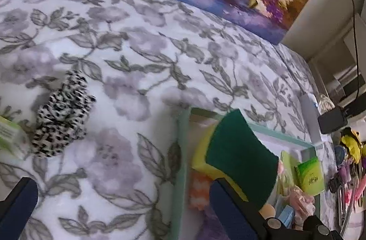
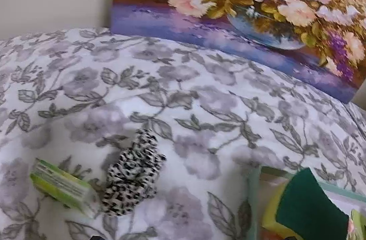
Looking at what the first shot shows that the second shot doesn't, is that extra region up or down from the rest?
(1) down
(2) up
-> 1
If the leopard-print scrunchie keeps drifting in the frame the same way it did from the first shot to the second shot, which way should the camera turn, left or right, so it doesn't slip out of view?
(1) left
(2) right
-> 2
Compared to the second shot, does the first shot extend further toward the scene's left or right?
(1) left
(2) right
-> 2
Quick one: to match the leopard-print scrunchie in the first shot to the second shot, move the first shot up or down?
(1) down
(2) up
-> 1
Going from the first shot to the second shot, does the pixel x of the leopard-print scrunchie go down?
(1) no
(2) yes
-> 1
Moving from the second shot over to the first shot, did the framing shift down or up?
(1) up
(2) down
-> 2
